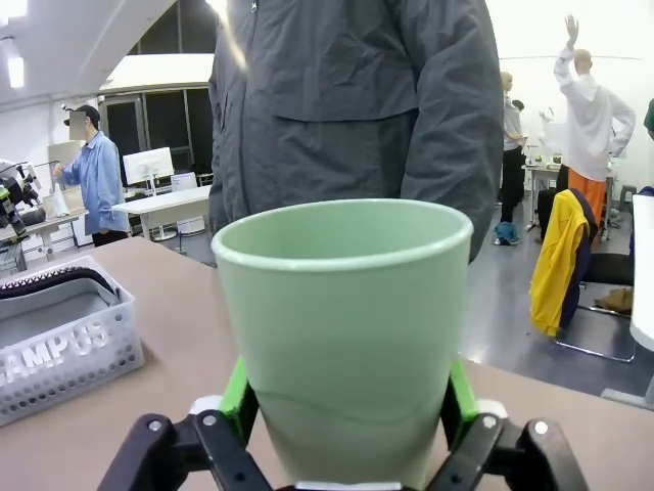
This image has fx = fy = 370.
> 100 centimetres — is pixel <270, 136> closer than that to the camera? True or false?
true
> 20 centimetres — is the cup at <347, 327> closer than that to the camera? True or false?
true
> 80 centimetres — is pixel <571, 276> closer than that to the camera? True or false?
false
